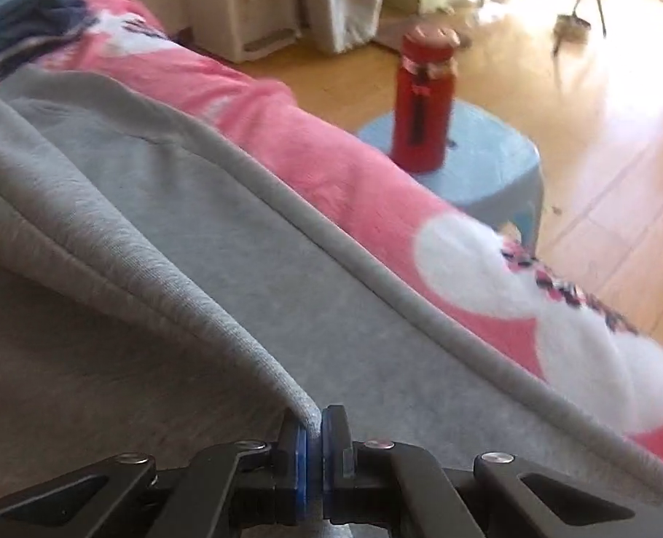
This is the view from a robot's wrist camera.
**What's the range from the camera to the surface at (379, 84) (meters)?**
1.431 meters

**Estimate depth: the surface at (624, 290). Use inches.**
36.9 inches

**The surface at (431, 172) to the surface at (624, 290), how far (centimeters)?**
49.3 centimeters

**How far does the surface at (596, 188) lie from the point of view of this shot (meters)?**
1.137 meters

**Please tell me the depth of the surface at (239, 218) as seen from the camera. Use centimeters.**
34.5 centimeters

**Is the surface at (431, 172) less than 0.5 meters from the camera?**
nope

